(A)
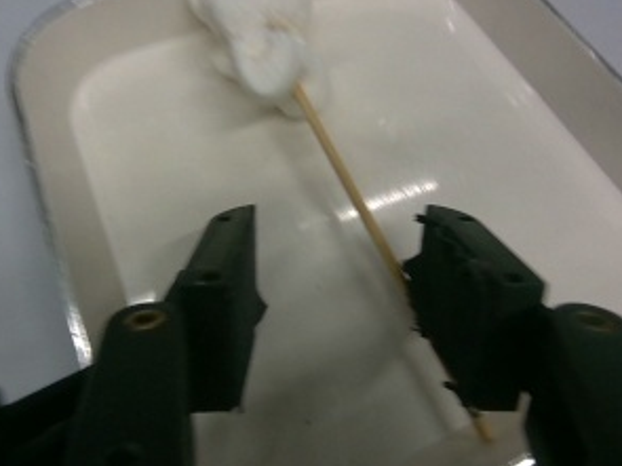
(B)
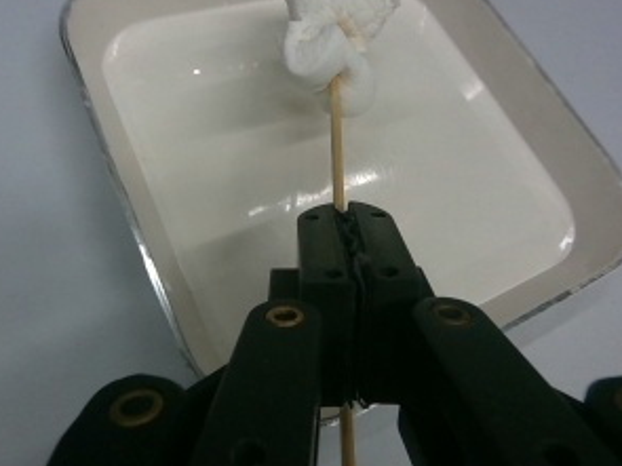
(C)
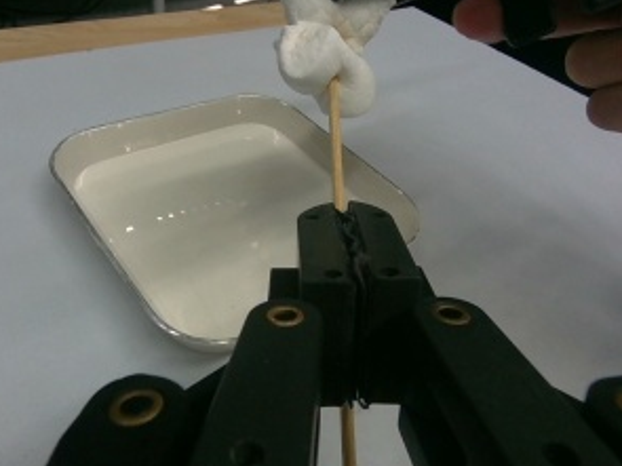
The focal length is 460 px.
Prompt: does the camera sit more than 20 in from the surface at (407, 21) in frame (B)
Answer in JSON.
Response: {"estimate": false}

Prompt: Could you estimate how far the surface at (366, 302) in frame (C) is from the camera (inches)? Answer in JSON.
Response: {"estimate_in": 3.1}

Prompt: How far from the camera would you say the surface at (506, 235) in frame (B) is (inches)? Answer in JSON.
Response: {"estimate_in": 6.1}

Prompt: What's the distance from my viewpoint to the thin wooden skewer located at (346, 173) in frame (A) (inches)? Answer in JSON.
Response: {"estimate_in": 4.8}

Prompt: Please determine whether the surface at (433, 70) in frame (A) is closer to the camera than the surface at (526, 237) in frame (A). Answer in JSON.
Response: {"estimate": false}

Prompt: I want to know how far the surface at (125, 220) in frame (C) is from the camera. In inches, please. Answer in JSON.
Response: {"estimate_in": 8.8}

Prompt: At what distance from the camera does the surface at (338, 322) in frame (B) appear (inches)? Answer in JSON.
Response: {"estimate_in": 3.1}

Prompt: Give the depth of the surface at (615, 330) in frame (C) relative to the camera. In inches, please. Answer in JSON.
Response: {"estimate_in": 9.5}

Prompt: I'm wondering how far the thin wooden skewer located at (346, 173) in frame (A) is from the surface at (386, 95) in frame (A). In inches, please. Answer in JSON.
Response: {"estimate_in": 1.4}

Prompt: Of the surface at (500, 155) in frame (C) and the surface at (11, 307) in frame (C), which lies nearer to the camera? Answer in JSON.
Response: {"estimate": "surface at (11, 307) in frame (C)"}

